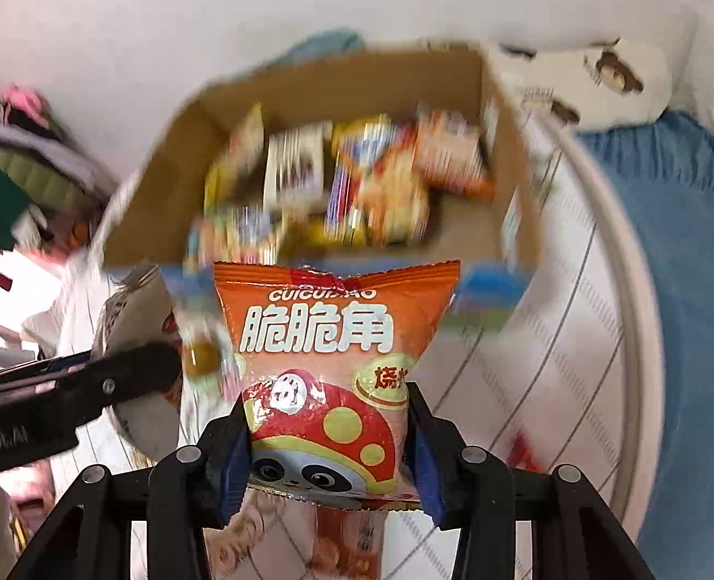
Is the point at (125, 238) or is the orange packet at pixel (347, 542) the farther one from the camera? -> The point at (125, 238) sits farther back.
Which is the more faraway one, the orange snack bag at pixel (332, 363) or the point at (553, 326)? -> The point at (553, 326) sits farther back.
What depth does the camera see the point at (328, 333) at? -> Depth: 97 mm.
